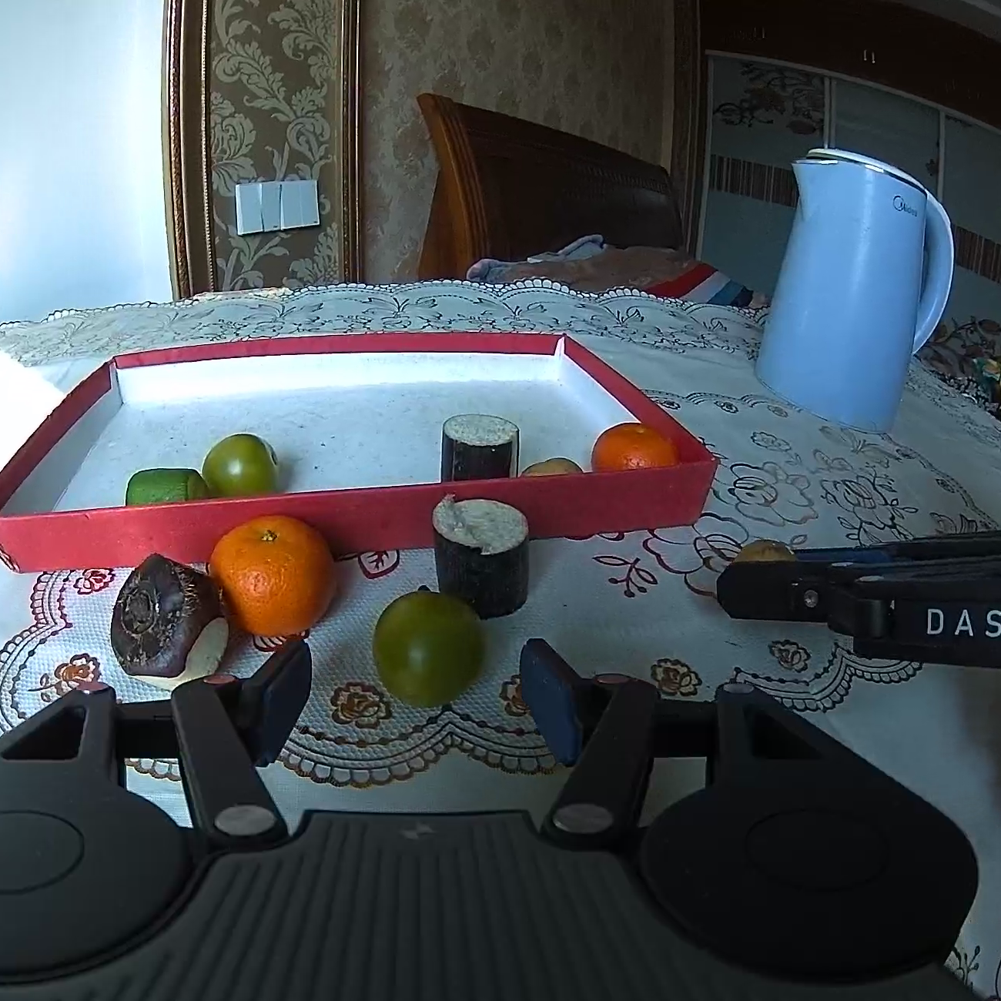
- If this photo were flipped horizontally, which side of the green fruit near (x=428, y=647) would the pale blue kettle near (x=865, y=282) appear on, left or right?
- Left
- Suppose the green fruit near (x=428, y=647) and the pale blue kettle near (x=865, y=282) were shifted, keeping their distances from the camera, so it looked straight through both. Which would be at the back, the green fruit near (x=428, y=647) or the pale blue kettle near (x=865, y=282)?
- The pale blue kettle
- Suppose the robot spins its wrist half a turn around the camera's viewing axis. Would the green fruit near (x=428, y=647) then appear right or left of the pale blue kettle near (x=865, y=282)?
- Right
